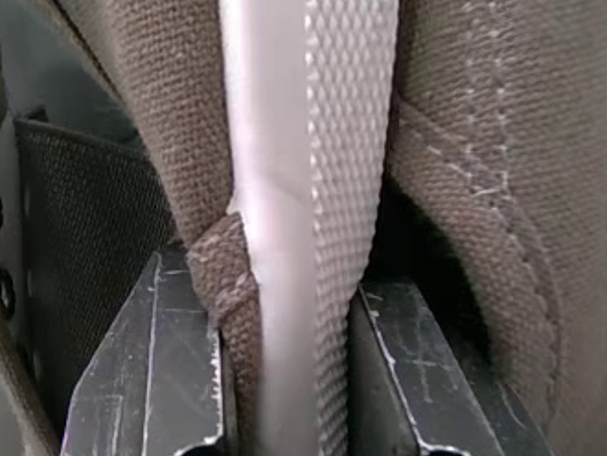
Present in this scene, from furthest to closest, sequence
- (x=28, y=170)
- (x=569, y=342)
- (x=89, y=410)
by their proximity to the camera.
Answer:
(x=28, y=170), (x=569, y=342), (x=89, y=410)

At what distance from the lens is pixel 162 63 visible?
0.069 m

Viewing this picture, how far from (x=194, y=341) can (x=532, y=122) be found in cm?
4.1

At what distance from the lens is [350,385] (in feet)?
0.245

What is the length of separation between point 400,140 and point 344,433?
30mm

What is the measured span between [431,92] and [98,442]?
1.82 inches

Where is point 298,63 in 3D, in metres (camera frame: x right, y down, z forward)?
(-0.001, -0.015, 0.068)

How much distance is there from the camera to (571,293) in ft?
0.271

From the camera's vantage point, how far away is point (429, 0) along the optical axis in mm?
73

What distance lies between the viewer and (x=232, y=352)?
0.069 m

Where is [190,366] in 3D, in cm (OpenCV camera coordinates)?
(-1.0, 1.2, 6.5)

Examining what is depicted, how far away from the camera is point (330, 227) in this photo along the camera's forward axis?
7.1 cm

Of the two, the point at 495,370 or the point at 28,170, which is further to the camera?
the point at 28,170

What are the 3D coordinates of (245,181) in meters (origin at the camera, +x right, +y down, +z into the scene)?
(-0.006, -0.004, 0.069)

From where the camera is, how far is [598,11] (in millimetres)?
80

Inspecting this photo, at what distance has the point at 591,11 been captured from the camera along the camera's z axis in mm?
80

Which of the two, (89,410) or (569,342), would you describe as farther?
(569,342)

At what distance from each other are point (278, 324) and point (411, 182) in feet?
0.065

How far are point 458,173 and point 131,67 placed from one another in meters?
0.034

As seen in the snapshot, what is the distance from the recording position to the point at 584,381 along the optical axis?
0.291 ft

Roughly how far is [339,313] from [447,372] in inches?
0.46

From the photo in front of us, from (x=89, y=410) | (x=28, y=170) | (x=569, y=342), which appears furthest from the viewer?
(x=28, y=170)
